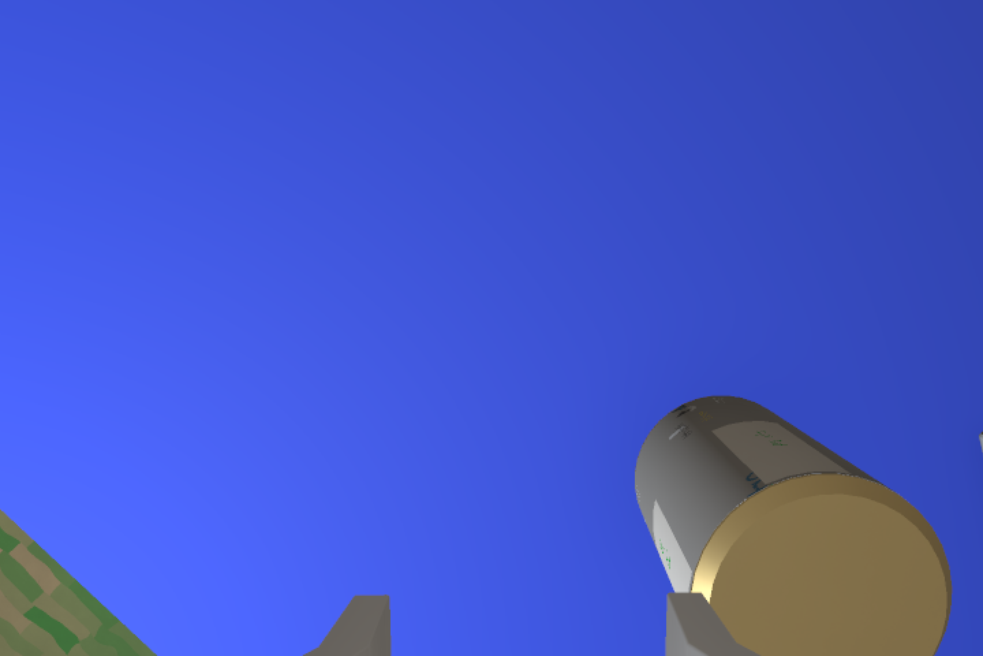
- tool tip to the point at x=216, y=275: 20.8 cm
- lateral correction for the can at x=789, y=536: right
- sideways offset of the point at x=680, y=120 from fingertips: right by 6.4 cm
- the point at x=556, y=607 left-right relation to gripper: right
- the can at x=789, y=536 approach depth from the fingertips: 2.6 cm
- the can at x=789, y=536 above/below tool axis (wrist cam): up by 1.3 cm
